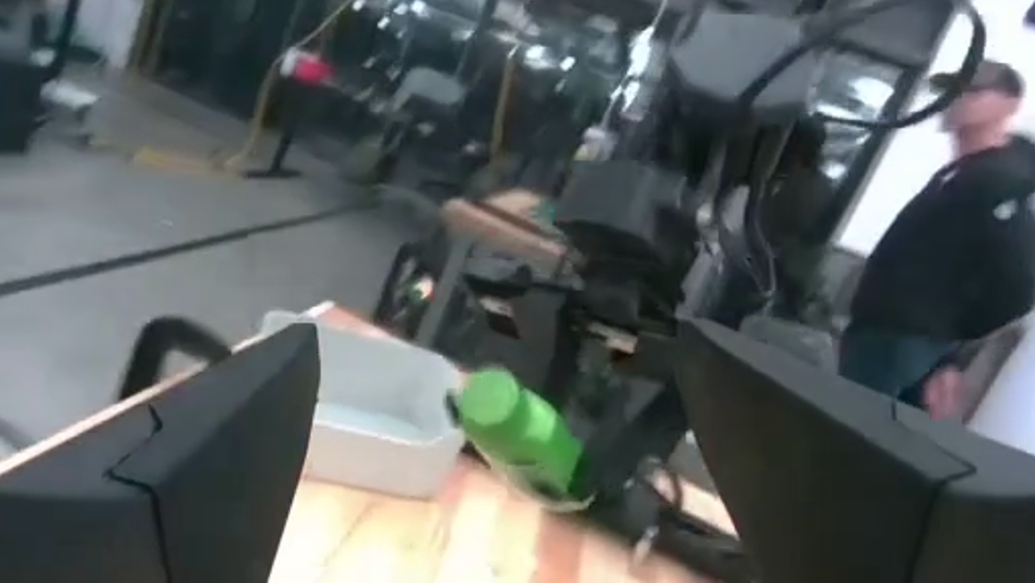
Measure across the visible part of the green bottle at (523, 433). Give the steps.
Actual size ≈ 2.8 cm
Edge pixels: (501, 463), (547, 403)
Apparent size = √((547 - 501)² + (463 - 403)²) = 76 px
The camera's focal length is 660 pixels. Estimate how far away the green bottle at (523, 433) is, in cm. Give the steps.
Distance from the camera = focal length · actual size / apparent size = 660 · 2.8 / 76 = 24.3 cm
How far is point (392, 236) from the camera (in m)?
4.734
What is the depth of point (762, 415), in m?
0.083
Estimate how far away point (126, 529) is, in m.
0.053
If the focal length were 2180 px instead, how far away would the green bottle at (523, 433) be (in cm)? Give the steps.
Distance from the camera = focal length · actual size / apparent size = 2180 · 2.8 / 76 = 80.3 cm
